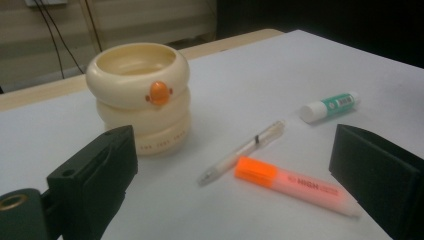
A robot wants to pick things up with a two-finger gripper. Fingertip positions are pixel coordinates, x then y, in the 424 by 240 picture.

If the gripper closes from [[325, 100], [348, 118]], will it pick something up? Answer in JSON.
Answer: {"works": true}

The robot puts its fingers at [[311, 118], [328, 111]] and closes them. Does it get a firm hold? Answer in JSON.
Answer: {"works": false, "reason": "too_narrow"}

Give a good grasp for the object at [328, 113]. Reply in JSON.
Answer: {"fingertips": [[315, 101], [350, 121]]}

